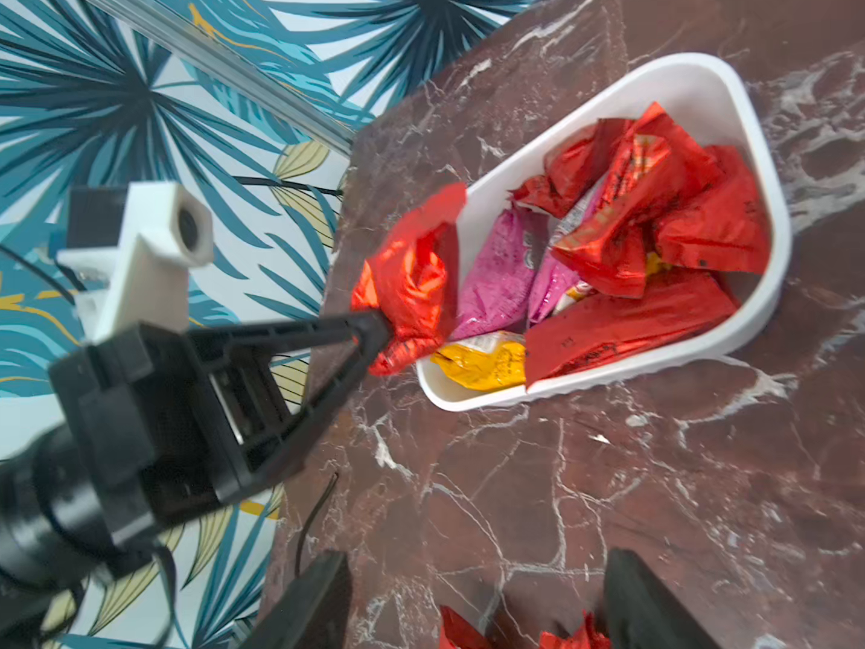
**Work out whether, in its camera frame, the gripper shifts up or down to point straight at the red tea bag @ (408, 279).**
up

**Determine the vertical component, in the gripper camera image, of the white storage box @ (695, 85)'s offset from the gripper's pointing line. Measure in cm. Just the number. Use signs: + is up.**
+10.4

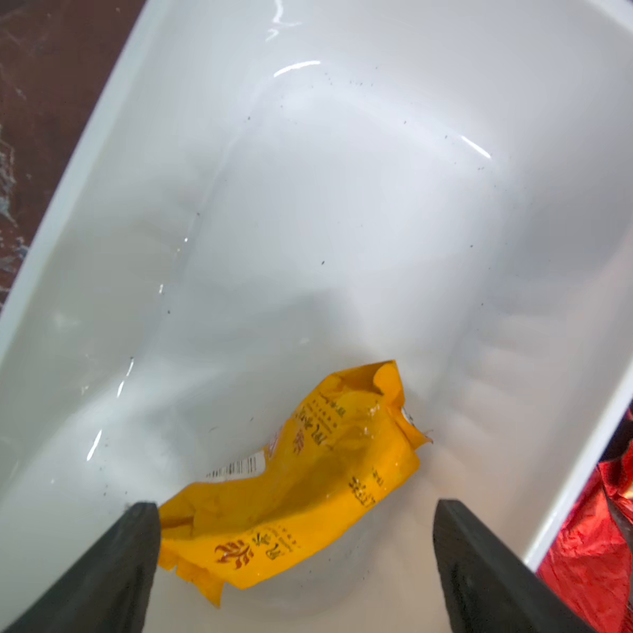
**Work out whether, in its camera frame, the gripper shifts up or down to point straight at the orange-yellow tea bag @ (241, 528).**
down

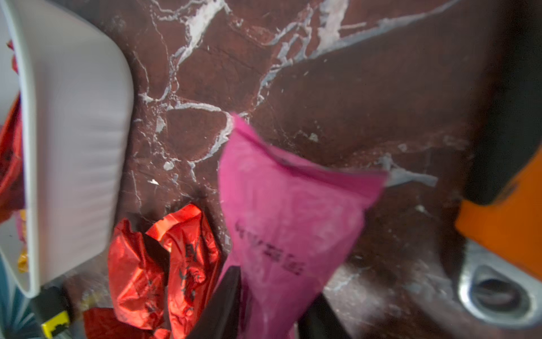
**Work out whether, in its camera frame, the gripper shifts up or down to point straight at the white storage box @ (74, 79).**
up

